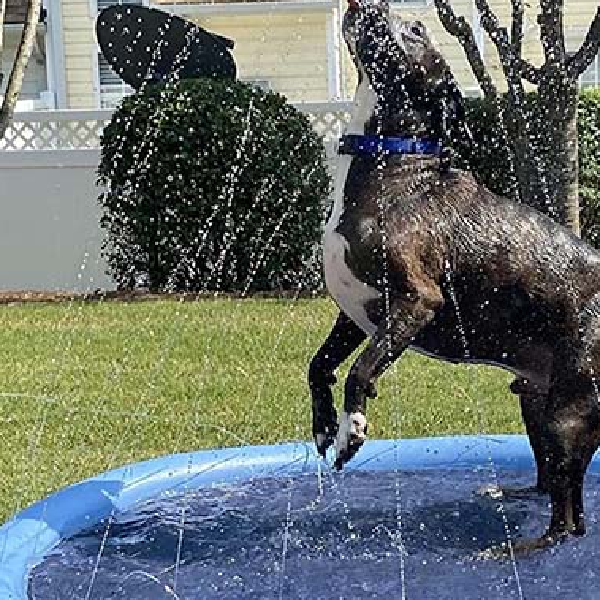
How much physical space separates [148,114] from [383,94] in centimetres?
701

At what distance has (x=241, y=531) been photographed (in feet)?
14.9

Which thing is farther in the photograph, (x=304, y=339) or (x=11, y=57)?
(x=11, y=57)

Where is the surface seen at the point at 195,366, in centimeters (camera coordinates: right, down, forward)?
(-63, 40, 790)

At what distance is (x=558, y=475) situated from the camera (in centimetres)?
397

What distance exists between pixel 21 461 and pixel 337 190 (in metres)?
2.58

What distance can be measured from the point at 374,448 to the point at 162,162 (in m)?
5.70

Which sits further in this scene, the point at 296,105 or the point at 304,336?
the point at 296,105

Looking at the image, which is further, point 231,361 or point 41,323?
point 41,323

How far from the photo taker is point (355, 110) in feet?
13.2

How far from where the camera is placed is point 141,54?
12.6m

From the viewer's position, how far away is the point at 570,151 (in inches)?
393

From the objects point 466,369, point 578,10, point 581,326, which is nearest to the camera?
point 581,326

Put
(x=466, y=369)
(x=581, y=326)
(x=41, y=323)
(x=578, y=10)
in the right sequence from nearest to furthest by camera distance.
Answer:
1. (x=581, y=326)
2. (x=466, y=369)
3. (x=41, y=323)
4. (x=578, y=10)

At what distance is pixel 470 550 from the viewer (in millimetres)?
4177

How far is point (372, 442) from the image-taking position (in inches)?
215

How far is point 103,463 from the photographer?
19.7 ft

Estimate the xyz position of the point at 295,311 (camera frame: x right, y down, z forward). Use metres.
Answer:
(-0.03, 0.08, 9.66)

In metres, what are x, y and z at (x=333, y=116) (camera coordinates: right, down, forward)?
(0.29, -1.63, 11.49)

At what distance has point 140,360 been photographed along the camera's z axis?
8.13 m

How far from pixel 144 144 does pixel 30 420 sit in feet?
13.9

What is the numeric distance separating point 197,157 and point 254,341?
8.41 feet

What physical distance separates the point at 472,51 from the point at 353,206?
21.4ft
